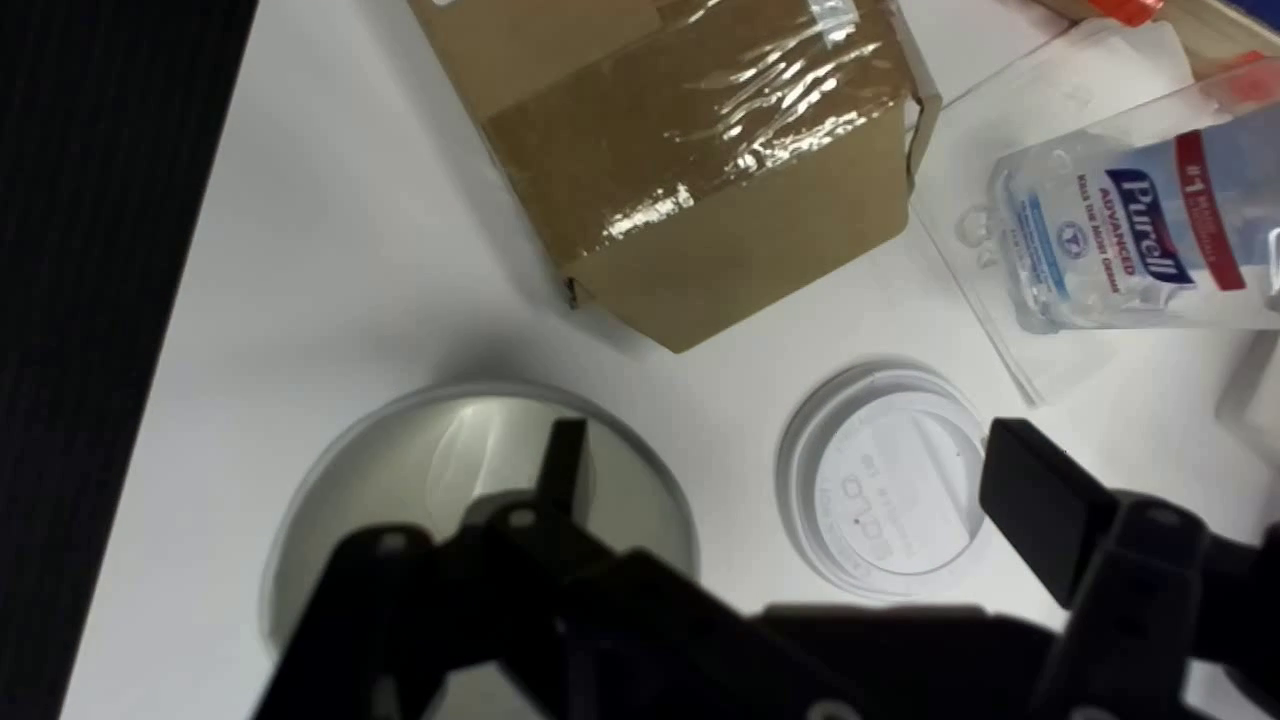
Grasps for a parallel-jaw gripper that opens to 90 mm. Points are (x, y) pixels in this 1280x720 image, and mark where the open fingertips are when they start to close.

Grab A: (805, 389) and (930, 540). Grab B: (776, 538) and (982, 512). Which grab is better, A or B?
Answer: B

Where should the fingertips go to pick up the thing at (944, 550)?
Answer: [[770, 460], [964, 471]]

